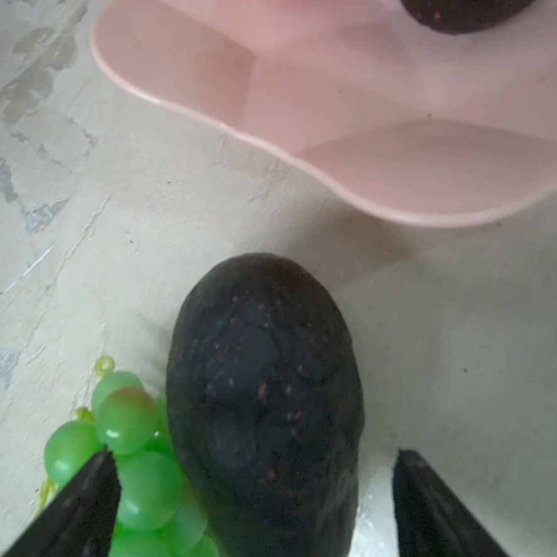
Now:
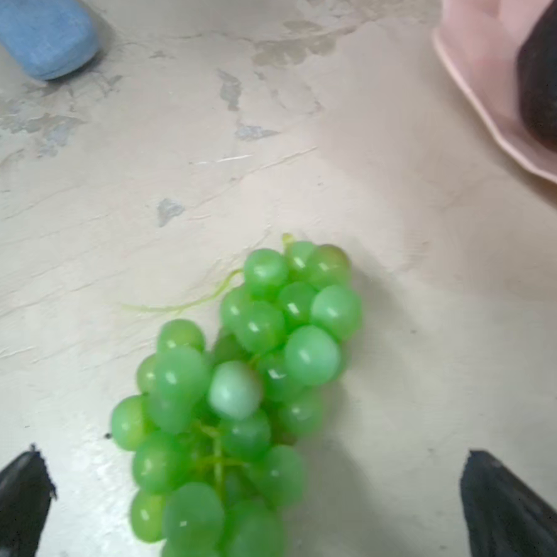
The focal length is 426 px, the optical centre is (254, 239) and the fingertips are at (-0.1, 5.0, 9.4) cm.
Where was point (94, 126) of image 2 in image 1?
out of view
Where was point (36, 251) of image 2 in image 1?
out of view
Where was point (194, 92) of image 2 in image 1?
out of view
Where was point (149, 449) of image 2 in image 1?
out of view
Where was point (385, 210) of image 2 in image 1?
[208, 235]
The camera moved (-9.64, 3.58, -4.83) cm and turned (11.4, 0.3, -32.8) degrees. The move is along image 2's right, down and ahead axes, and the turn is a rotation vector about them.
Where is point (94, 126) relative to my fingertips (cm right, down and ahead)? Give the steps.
Same point in image 1: out of view, so can't triangulate
Depth by eye ≈ 29.2 cm
Right of the camera ≈ -11.0 cm
Down from the camera ≈ -7.3 cm
From the fingertips = (right, down, depth) − fingertips = (-11.0, -7.3, 29.2) − (-0.1, 5.0, 9.4) = (-10.9, -12.3, 19.8) cm
Between the fingers? no
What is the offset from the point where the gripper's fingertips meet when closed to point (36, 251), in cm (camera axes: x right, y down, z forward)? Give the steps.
Same point in image 1: out of view, so can't triangulate
Depth by eye ≈ 25.0 cm
Right of the camera = (x − centre x) × depth / focal length = (36 − 254) × 25.0 / 426 = -12.8 cm
Down from the camera = (y − centre y) × depth / focal length = (251 − 239) × 25.0 / 426 = 0.7 cm
From the fingertips = (right, down, depth) − fingertips = (-12.8, 0.7, 25.0) − (-0.1, 5.0, 9.4) = (-12.7, -4.3, 15.6) cm
Between the fingers? no
